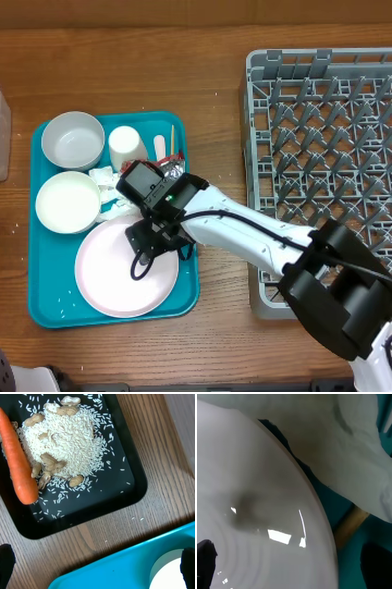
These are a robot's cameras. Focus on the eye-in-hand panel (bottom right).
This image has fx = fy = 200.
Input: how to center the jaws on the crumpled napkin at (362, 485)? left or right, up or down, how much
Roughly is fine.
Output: Go 3cm to the right and 4cm up.
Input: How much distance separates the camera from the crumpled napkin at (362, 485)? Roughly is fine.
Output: 8cm, roughly.
